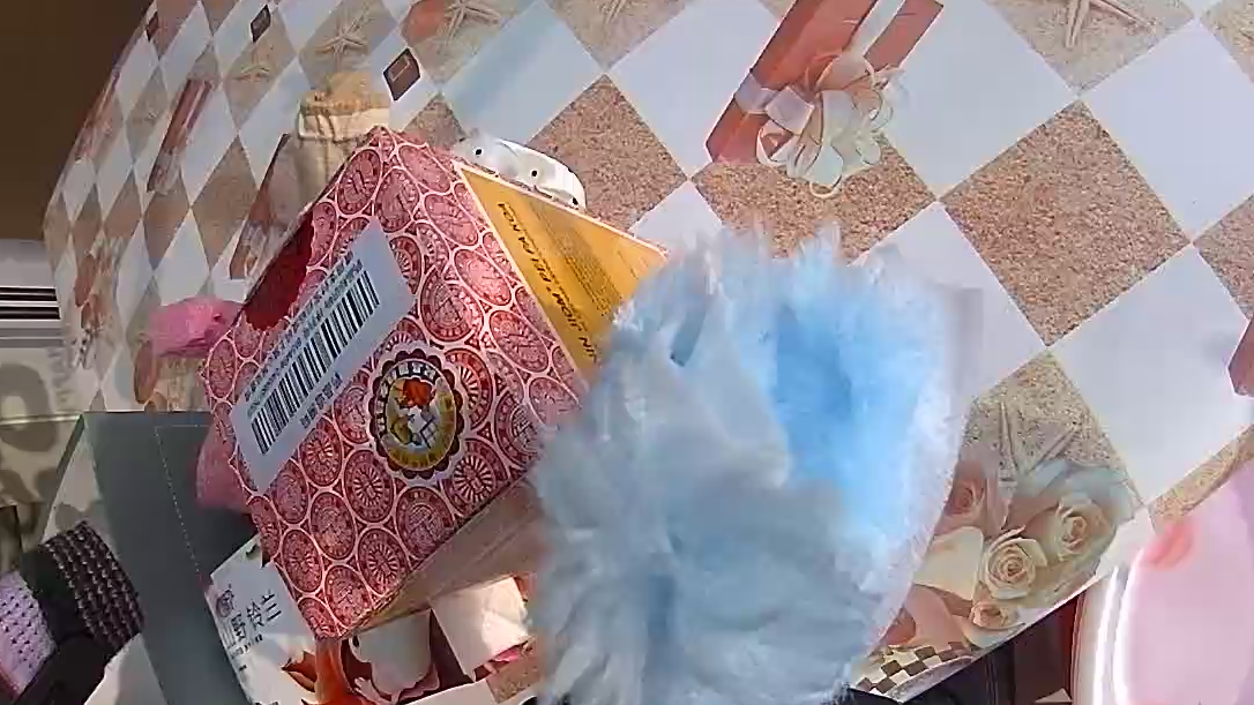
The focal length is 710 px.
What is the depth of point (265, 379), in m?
0.127
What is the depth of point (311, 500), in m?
0.124
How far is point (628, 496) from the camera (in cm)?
8.4
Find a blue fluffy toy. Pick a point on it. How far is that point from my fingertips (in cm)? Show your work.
Where the fingertips would meet: at (716, 650), depth ≈ 12.9 cm
Blue fluffy toy: at (737, 520), depth ≈ 8.2 cm
Forward = object depth − fingertip depth = 8.2 − 12.9 = -4.7 cm
Right of the fingertips ≈ 0.2 cm
Down from the fingertips ≈ -2.9 cm
Straight-line distance = √(forward² + right² + down²) = √((-4.7)² + 0.2² + (-2.9)²) = 5.5 cm
